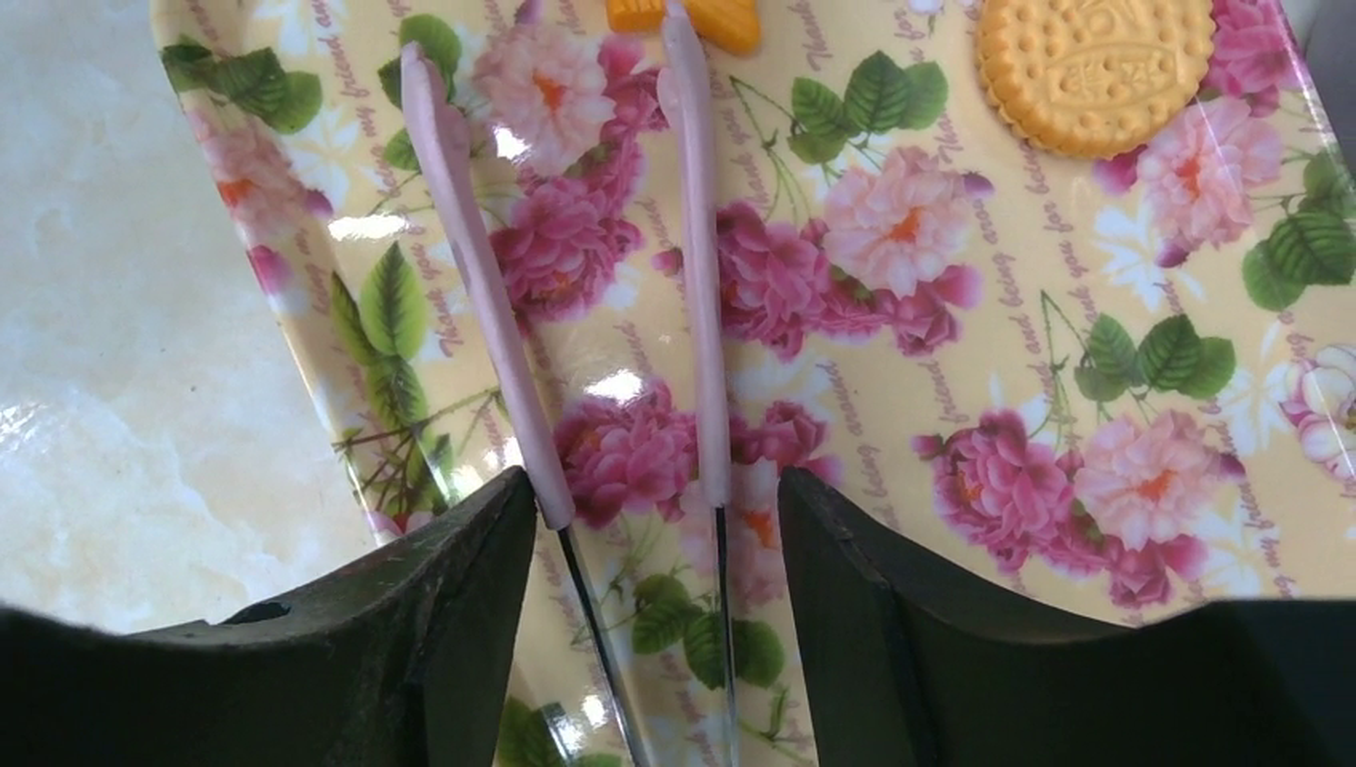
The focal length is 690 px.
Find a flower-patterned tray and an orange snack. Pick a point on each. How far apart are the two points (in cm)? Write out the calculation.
Flower-patterned tray: pixel (1043, 352), depth ≈ 15.2 cm
Orange snack: pixel (1094, 64), depth ≈ 14.0 cm
Offset across the image ≈ 5.9 cm
Depth offset = 15.2 - 14.0 = 1.2 cm
Distance = sqrt(offset across the image^2 + depth offset^2) = sqrt(5.9^2 + 1.2^2) = 6.0 cm
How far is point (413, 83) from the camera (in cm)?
14.5
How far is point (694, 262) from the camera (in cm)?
14.8
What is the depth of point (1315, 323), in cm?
15.0
